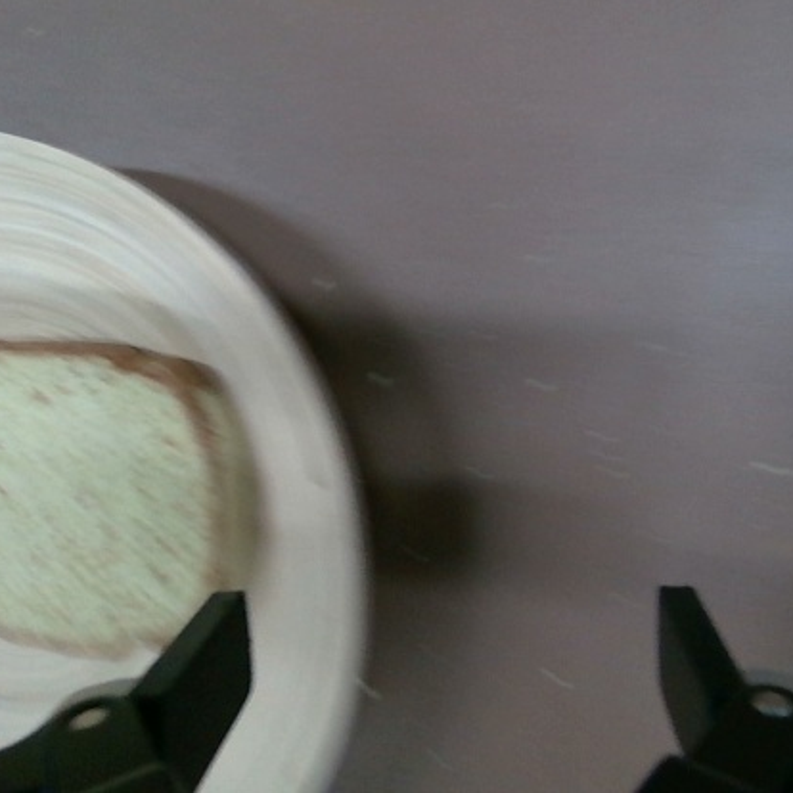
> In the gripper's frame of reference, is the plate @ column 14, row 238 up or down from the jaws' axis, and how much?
8.3 centimeters up
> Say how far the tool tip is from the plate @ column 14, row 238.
approx 20.3 centimeters
